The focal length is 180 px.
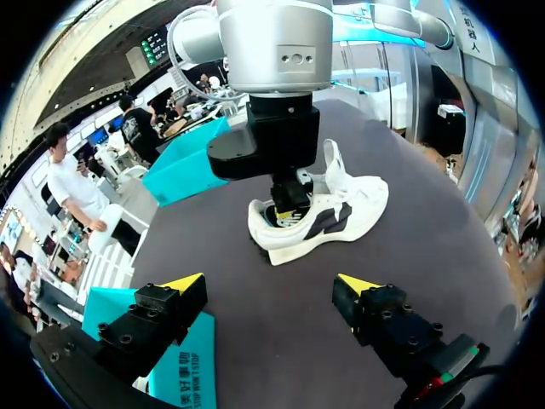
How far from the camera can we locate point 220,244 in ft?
1.32

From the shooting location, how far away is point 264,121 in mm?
141

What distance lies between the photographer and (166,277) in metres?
0.38

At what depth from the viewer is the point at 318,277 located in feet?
0.94

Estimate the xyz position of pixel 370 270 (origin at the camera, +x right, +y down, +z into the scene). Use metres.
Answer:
(0.170, 0.106, 0.263)

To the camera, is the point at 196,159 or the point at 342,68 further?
the point at 342,68

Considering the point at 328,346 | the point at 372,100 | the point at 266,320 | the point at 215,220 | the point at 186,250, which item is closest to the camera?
the point at 328,346

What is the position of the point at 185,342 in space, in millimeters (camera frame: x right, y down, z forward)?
(-123, 192, 183)

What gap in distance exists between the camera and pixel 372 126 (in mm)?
579

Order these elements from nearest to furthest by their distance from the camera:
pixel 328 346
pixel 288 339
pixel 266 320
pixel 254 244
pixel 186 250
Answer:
pixel 328 346, pixel 288 339, pixel 266 320, pixel 254 244, pixel 186 250

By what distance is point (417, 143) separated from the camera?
1500 mm

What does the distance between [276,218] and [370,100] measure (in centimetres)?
241.9

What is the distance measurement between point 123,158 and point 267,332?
6.76 metres

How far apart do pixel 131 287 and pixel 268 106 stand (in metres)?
0.58

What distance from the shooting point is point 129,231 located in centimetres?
124.5

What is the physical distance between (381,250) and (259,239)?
0.726 feet

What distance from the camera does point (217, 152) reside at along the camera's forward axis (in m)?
0.17

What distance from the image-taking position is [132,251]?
4.255ft

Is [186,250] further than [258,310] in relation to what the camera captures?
Yes

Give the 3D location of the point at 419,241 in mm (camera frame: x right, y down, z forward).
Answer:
(286, 63, 256)

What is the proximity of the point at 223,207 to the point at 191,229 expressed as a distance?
11.3 centimetres

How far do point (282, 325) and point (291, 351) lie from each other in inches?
1.88

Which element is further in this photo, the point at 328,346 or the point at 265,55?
the point at 328,346
